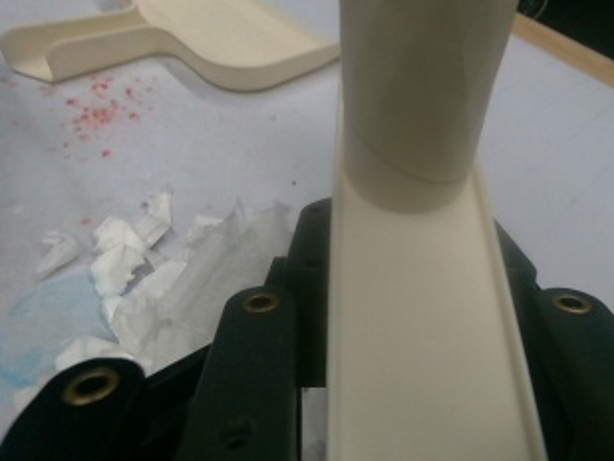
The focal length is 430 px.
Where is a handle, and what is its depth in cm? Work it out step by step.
Position in the image: (58, 50)
Endpoints: (78, 19), (88, 71)
Span in the image = sqrt((88 - 78)^2 + (71 - 19)^2) = 53 px
Physical span ≈ 3.2 cm
Distance = focal length * physical span / span in the image = 430 * 3.2 / 53 = 26.0 cm
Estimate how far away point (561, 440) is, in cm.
6.0
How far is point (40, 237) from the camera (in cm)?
18.5
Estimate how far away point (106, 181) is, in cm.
20.9
